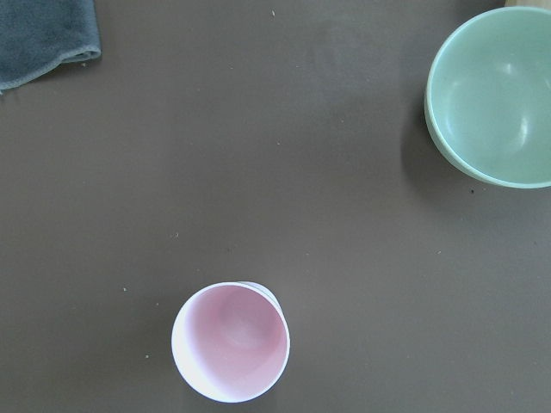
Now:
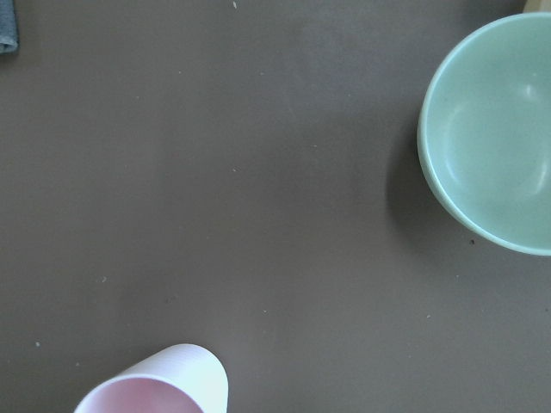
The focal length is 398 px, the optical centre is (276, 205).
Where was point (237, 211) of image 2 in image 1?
[282, 175]
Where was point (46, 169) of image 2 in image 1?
[127, 149]
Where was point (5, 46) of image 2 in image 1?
[92, 53]
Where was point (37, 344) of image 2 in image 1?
[124, 289]
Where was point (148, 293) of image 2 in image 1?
[213, 244]
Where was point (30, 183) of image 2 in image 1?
[115, 161]
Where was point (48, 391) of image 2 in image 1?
[135, 327]
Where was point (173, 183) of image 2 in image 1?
[230, 156]
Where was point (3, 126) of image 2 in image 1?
[91, 116]
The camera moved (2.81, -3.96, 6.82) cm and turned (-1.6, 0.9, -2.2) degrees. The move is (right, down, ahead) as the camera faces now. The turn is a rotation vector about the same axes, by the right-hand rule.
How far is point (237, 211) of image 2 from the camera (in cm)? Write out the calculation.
Match in image 1: (282, 175)
Lens distortion: small
With the camera's turn undone = (282, 175) rotated by (1.6, -0.9, 2.2) degrees = (277, 164)
Shift in y = 164 - 211 = -47 px
Pixels from centre = 164 - 205 = -41 px
Depth = (focal length * move down - pixels from centre * move ahead) / shift = (398 * (-3.96) - (-41) * 6.82) / (-47) = (-1576.08 - (-279.62)) / (-47) = -1296.46 / (-47) = 27.6 cm
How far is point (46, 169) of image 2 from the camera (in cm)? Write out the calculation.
Match in image 1: (127, 149)
Lens distortion: small
With the camera's turn undone = (127, 149) rotated by (1.6, -0.9, 2.2) degrees = (122, 131)
Shift in x = 122 - 46 = 76 px
Pixels from centre = 122 - 276 = -154 px
Depth = (focal length * move right - pixels from centre * move ahead) / shift = (398 * 2.81 - (-154) * 6.82) / 76 = (1118.38 - (-1050.28)) / 76 = 2168.66 / 76 = 28.5 cm
